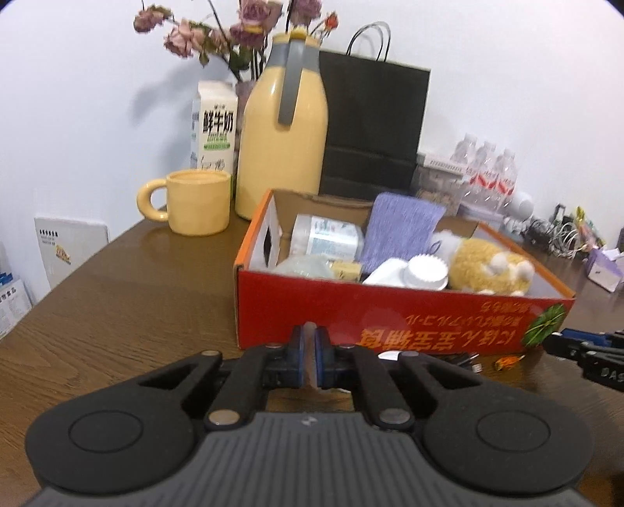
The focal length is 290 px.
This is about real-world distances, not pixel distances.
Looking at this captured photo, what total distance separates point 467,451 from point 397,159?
56.5 cm

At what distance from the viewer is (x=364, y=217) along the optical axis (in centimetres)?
39.1

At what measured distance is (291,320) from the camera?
0.631ft

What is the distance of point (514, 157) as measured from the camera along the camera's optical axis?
61.0cm

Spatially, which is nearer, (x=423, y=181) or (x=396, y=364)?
(x=396, y=364)

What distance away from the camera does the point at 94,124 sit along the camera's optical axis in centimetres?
60.2

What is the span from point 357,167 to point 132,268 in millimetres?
441

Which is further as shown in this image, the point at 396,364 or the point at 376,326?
the point at 376,326

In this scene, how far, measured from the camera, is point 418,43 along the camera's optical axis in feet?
1.681

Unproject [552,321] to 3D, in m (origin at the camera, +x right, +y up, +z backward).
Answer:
(0.243, -0.061, -0.212)

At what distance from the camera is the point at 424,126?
23.85 inches

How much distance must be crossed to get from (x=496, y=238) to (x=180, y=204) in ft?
1.458

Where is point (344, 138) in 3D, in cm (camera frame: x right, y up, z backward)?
(6.8, 23.9, -53.3)

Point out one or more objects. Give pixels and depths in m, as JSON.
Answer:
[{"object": "milk carton", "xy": [215, 125], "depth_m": 0.466}, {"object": "yellow jug", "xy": [281, 137], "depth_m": 0.392}, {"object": "red cardboard box", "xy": [390, 312], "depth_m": 0.191}, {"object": "plastic bottle", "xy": [328, 236], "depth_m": 0.329}, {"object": "yellow mug", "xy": [195, 203], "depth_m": 0.362}, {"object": "purple cloth", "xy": [402, 226], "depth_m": 0.323}]

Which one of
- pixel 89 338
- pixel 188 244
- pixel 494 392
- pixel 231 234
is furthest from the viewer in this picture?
pixel 231 234

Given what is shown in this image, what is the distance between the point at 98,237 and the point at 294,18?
2.715 ft

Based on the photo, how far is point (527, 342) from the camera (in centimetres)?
22.2

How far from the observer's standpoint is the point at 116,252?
1.027 feet
